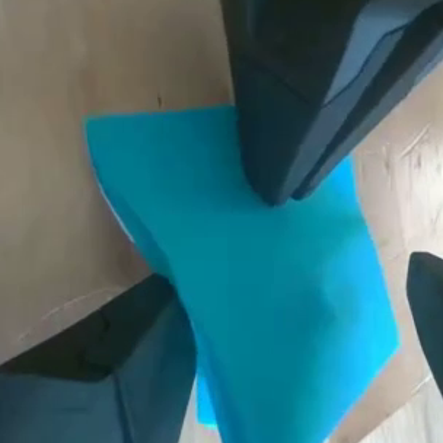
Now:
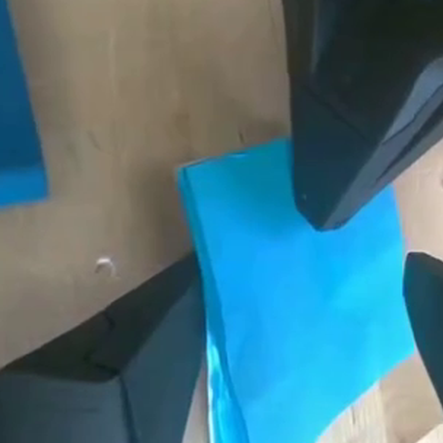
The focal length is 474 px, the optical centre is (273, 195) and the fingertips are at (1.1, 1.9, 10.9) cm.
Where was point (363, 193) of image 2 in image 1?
[312, 162]
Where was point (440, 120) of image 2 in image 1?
[400, 74]
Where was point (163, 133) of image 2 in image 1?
[64, 90]
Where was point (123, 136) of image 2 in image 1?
[14, 83]
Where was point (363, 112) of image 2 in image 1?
[300, 70]
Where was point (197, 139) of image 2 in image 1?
[107, 98]
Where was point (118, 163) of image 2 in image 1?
[8, 115]
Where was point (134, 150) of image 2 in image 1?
[27, 108]
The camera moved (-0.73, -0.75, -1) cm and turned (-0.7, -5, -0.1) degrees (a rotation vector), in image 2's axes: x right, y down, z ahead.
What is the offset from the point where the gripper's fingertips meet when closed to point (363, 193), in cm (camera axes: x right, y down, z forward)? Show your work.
In image 1: (312, 162)
Lens distortion: small
Without the rotation = (312, 162) rotated by (0.7, 5, 0.1) degrees = (354, 156)
Disparity in y = 156 − 193 = -37 px
Pixels from centre = 156 − 195 = -39 px
Depth = (focal length × move down − pixels from centre × move ahead) / disparity = (474 × (-0.75) − (-39) × (-1)) / (-37) = (-355.5 − 39) / (-37) = -394.5 / (-37) = 10.7 cm
Right of the camera = (x − centre x) × depth / focal length = (363 − 273) × 10.7 / 474 = 2.0 cm
Down from the camera = (y − centre y) × depth / focal length = (193 − 195) × 10.7 / 474 = 0.0 cm
From the fingertips = (right, down, depth) − fingertips = (2.0, 0.0, 10.7) − (1.1, 1.9, 10.9) = (0.9, -1.9, -0.2) cm
Would closing now pinch that exact spot? no
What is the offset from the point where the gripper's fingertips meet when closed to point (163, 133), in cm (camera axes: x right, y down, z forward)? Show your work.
In image 1: (64, 90)
Lens distortion: small
Without the rotation = (64, 90) rotated by (0.7, 5, 0.1) degrees = (111, 87)
Disparity in x = 111 − 163 = -52 px
Pixels from centre = 111 − 273 = -162 px
Depth = (focal length × move right − pixels from centre × move ahead) / disparity = (474 × (-0.73) − (-162) × (-1)) / (-52) = (-346.02 − 162) / (-52) = -508.02 / (-52) = 9.8 cm
Right of the camera = (x − centre x) × depth / focal length = (163 − 273) × 9.8 / 474 = -2.3 cm
Down from the camera = (y − centre y) × depth / focal length = (133 − 195) × 9.8 / 474 = -1.3 cm
From the fingertips = (right, down, depth) − fingertips = (-2.3, -1.3, 9.8) − (1.1, 1.9, 10.9) = (-3.4, -3.2, -1.1) cm
Would closing now pinch that exact spot? no
